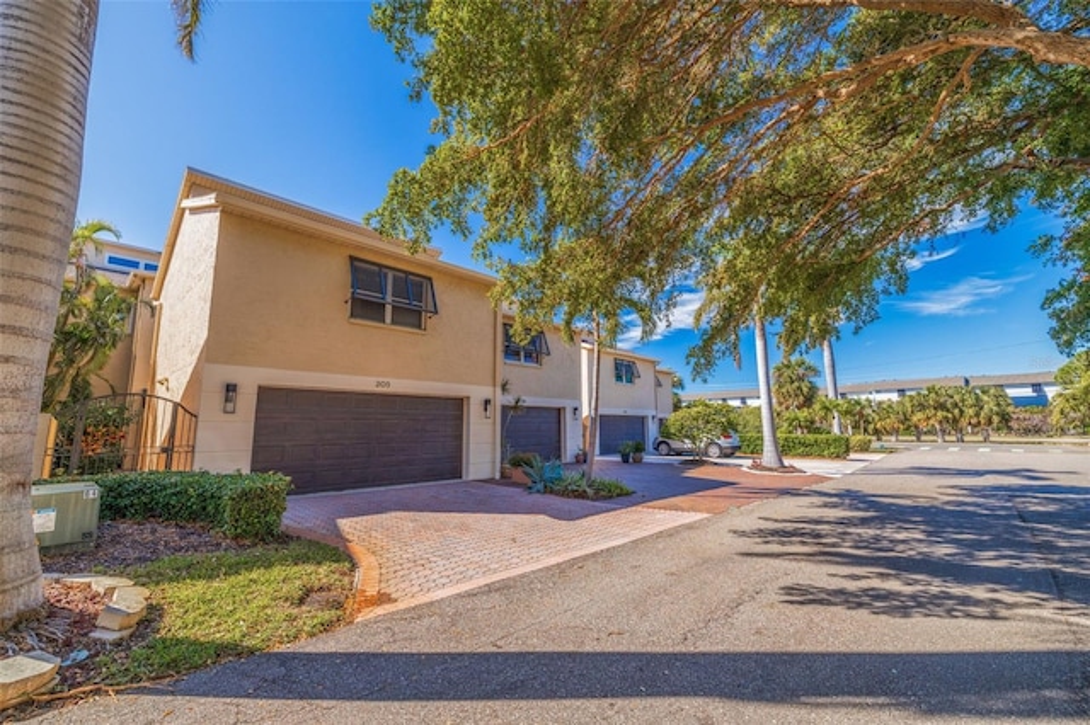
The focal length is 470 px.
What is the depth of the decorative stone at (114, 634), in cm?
350.4
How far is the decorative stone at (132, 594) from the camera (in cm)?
408.6
